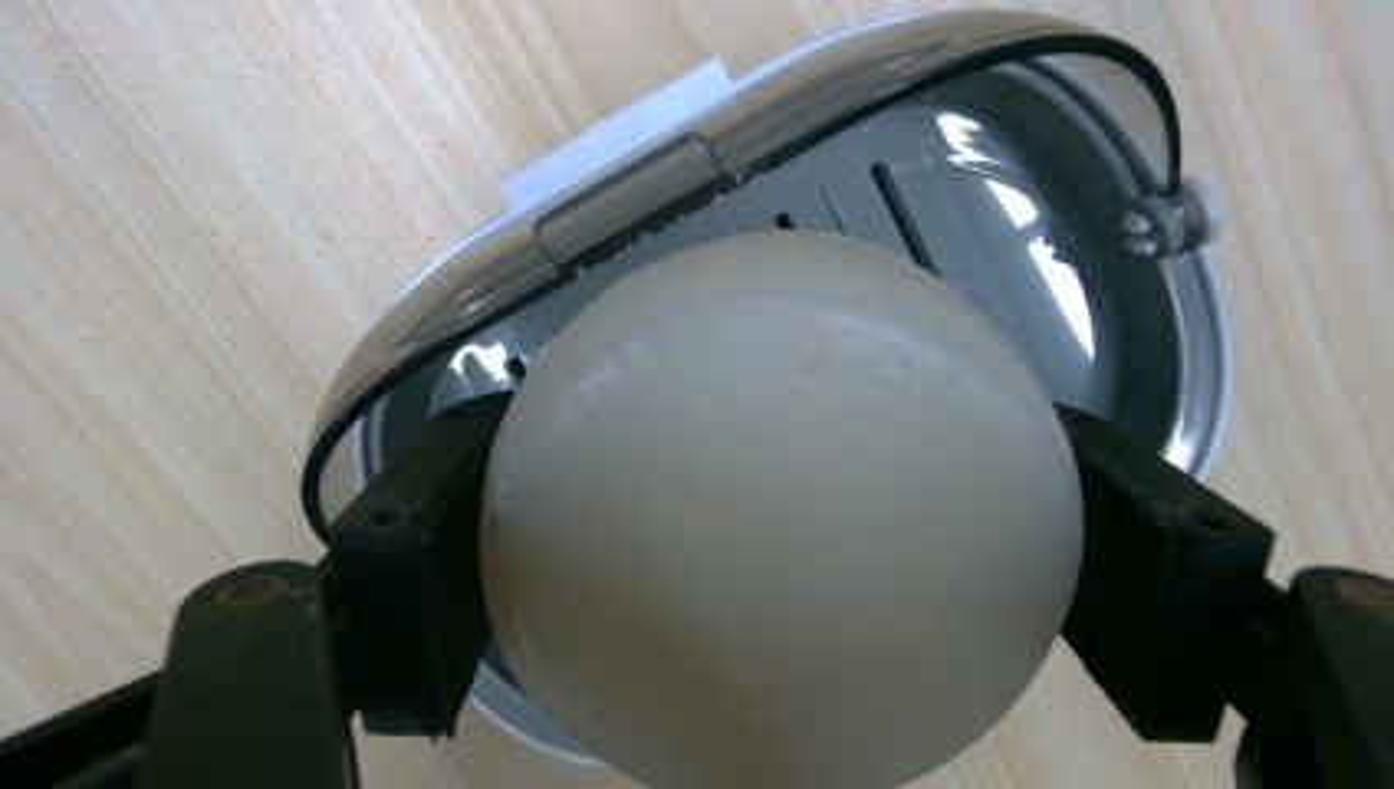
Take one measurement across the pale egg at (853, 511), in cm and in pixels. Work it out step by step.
Physical size ≈ 6.2 cm
Edges: (484, 511), (1080, 511)
Size in the image = 1080 − 484 = 596 px
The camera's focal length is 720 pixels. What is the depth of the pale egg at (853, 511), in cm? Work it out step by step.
Distance from the camera = focal length × physical size ÷ size in the image = 720 × 6.2 ÷ 596 = 7.5 cm
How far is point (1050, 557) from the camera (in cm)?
7.4
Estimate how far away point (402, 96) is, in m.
0.13
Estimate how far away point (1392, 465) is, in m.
0.16
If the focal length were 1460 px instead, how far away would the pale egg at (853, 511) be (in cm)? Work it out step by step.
Distance from the camera = focal length × physical size ÷ size in the image = 1460 × 6.2 ÷ 596 = 15.2 cm
